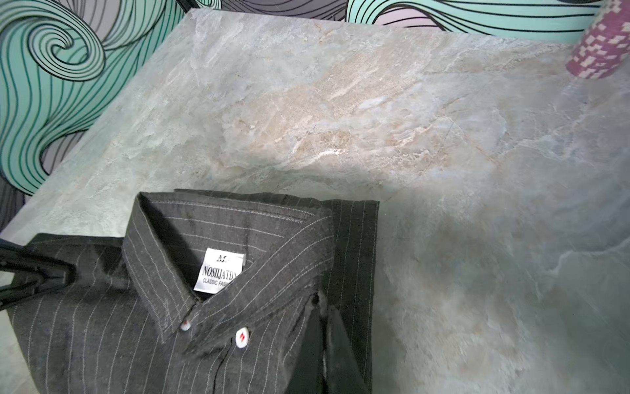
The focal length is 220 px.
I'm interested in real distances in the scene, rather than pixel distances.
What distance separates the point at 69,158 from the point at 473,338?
0.702 m

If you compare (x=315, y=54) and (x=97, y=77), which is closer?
(x=315, y=54)

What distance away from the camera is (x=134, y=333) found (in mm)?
171

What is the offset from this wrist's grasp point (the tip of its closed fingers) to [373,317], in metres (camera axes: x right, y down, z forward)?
(0.045, 0.051, 0.100)

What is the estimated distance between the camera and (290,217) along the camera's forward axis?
0.162 meters

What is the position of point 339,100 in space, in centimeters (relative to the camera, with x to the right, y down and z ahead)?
(2.2, -11.7, 29.5)

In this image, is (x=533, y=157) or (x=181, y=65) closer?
(x=533, y=157)

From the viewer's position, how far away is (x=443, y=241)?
0.657ft

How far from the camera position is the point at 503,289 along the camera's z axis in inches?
6.92

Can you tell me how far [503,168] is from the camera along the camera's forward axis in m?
0.208

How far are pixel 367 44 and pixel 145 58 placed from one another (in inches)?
21.88

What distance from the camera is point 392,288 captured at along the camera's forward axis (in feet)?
0.650

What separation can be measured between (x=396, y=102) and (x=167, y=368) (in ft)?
1.065

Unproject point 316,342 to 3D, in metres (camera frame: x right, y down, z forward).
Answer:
(-0.002, 0.045, 0.072)

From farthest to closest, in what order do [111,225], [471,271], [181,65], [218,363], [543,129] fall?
[181,65] → [111,225] → [543,129] → [471,271] → [218,363]

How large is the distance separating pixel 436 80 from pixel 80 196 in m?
0.586

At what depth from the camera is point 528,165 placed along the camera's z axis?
8.00 inches

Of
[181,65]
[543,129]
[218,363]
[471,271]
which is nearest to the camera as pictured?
[218,363]

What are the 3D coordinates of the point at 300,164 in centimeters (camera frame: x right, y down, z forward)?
(-2.8, -3.4, 27.5)

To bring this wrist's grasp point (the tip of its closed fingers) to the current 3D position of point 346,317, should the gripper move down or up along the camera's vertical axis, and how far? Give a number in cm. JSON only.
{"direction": "down", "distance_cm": 3.8}

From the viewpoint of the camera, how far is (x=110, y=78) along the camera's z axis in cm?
50.5

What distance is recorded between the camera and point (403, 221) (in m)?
0.216

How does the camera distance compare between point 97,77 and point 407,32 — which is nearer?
point 407,32

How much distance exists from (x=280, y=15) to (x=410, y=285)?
0.485m

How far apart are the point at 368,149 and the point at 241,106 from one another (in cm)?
21.9

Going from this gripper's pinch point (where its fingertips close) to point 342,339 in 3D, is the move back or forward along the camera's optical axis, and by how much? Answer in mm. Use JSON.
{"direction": "back", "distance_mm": 21}

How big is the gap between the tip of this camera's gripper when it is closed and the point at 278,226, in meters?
0.085
